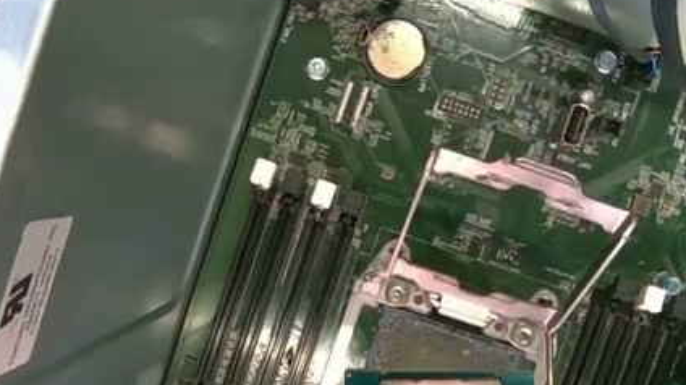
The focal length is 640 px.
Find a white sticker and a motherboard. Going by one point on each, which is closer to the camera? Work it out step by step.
White sticker: at (21, 309), depth ≈ 11.7 cm
Motherboard: at (460, 143), depth ≈ 22.8 cm
Depths: 11.7 < 22.8
Answer: white sticker
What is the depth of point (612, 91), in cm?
22.9
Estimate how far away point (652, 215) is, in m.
0.232
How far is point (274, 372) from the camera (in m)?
0.228
